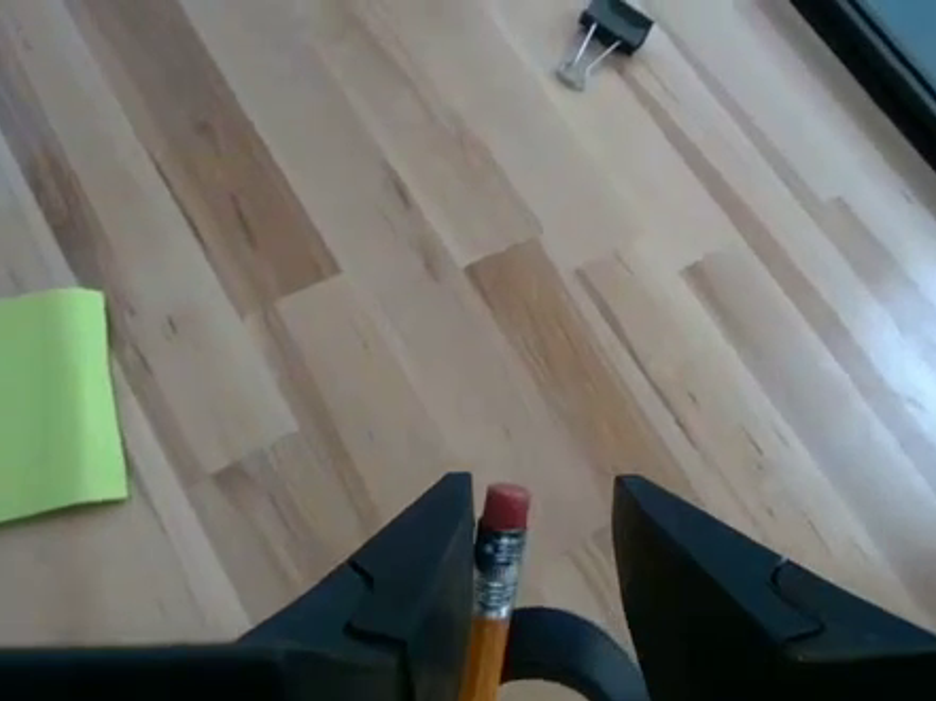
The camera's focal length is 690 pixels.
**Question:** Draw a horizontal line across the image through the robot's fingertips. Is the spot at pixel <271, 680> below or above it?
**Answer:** In the image, the spot at pixel <271, 680> is below the robot's fingertips.

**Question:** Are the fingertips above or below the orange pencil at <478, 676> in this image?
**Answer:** In the image, the fingertips are above the orange pencil at <478, 676>.

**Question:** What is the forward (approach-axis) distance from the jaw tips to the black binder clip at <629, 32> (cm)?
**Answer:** Looks like 29.8 cm.

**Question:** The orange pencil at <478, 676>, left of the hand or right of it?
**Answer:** Pretty sure it's left.

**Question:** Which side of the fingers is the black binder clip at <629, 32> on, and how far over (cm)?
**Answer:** Best guess: 6.1 cm right.

